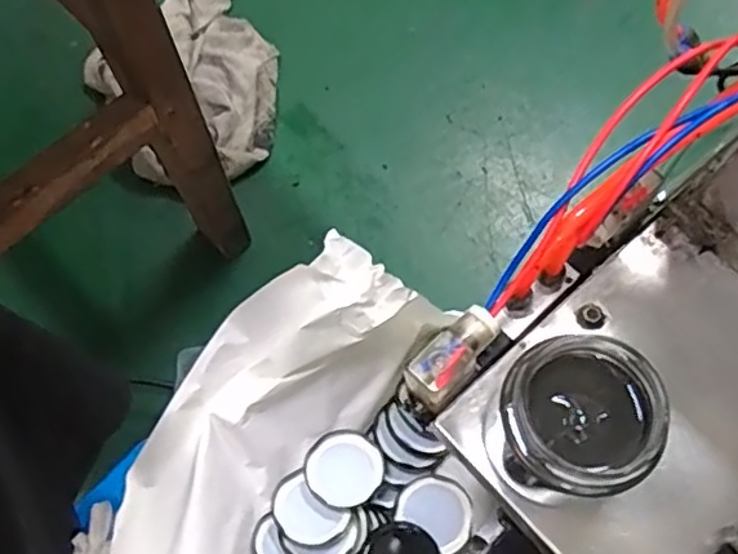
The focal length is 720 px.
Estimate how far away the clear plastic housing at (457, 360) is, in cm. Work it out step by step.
Edge pixels: (491, 314), (411, 400)
Actual size: about 5.6 cm
Size in pixels = sqrt((491 - 411)^2 + (400 - 314)^2) = 117 px
Depth = focal length * actual size / size in pixels = 720 * 5.6 / 117 = 34.5 cm
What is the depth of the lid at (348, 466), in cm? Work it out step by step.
Edge pixels: (303, 471), (384, 471)
Actual size: about 6.8 cm
Size in pixels = 384 - 303 = 81 px
Depth = focal length * actual size / size in pixels = 720 * 6.8 / 81 = 60.4 cm
